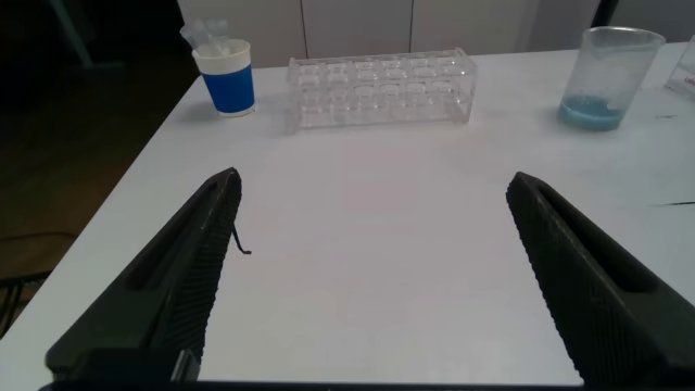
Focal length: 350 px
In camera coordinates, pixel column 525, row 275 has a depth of 0.287 m.
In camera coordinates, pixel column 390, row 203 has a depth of 0.358 m.
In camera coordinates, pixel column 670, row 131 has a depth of 0.430 m.
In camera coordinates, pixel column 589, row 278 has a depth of 0.078 m.
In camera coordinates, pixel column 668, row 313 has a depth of 0.067 m.
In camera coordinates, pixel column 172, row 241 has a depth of 0.082 m.
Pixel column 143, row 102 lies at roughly 2.304 m from the camera.
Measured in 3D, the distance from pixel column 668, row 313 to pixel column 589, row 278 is 0.014 m.
